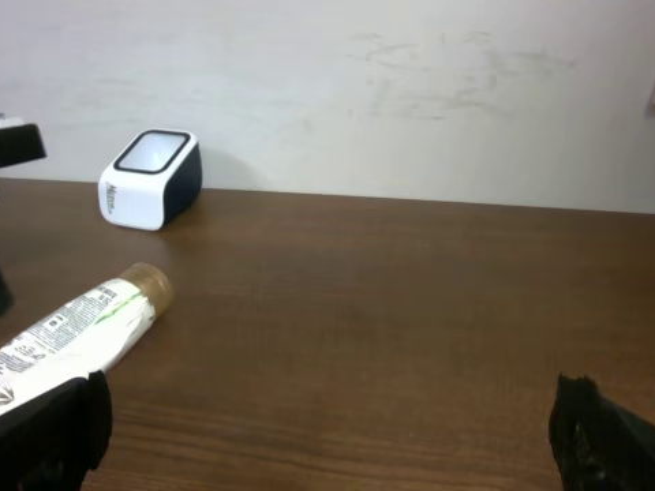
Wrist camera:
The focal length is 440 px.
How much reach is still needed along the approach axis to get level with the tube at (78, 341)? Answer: roughly 17.5cm
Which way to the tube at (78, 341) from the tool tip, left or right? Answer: left
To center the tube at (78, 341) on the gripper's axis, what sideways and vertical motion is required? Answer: left by 16.6cm and down by 11.6cm
